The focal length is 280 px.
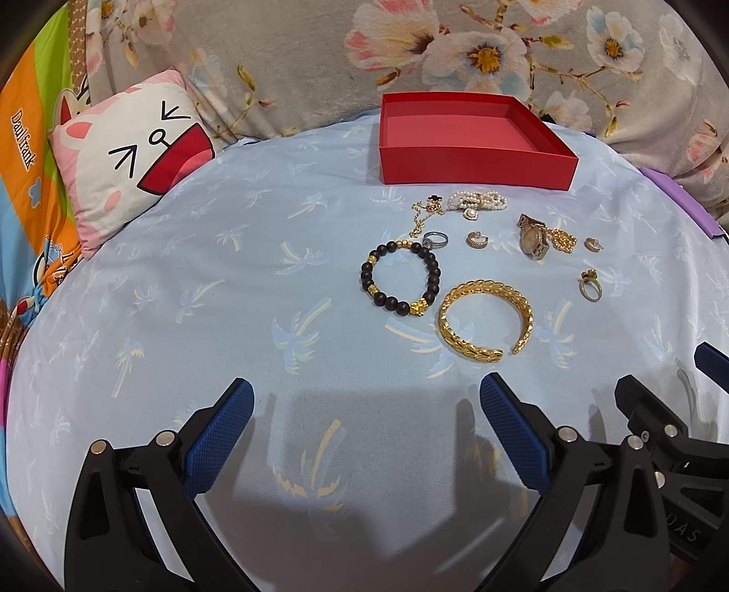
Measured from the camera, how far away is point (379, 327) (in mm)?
164

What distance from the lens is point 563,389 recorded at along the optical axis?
117 mm

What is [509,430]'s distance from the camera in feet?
0.264

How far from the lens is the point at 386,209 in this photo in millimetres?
260

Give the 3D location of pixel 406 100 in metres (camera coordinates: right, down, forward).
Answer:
(0.073, -0.342, 0.402)

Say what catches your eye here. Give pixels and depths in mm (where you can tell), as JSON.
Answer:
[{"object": "gold watch", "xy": [531, 241], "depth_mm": 190}, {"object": "pearl strand", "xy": [479, 199]}, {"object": "gold ring", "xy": [590, 287]}, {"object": "gold cuff", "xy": [485, 325], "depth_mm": 155}, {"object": "black bead bracelet", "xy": [400, 278]}, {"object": "empty red box", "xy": [474, 169], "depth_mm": 269}]

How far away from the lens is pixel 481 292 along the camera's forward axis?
173mm

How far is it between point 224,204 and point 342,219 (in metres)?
0.188

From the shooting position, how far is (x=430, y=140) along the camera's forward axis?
1.180 feet

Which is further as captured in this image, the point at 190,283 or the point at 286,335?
the point at 190,283

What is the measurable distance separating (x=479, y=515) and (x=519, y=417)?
0.182 ft

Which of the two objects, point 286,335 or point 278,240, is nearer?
point 286,335

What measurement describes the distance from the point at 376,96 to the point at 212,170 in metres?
0.351

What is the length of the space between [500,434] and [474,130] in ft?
1.455

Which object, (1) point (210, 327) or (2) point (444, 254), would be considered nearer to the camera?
(1) point (210, 327)

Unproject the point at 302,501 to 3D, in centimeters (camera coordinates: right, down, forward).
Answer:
(-2.8, 9.3, 9.9)

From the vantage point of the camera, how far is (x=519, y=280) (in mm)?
176

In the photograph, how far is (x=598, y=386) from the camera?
4.42 inches
